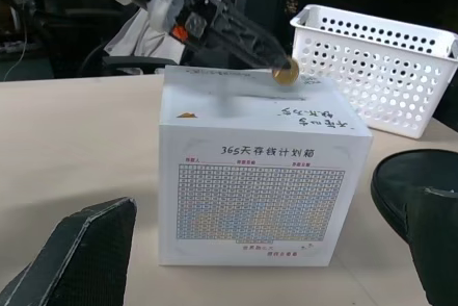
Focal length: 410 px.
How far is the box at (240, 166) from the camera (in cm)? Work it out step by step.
Real span ~ 16.1 cm
Opposite edges: (158, 165), (362, 168)
Span in the image = sqrt((362 - 158)**2 + (168 - 165)**2) = 204 px
Distance = focal length * real span / span in the image = 410 * 16.1 / 204 = 32.4 cm
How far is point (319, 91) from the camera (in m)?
0.37
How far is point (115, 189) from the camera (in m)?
0.46
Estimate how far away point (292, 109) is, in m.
0.34
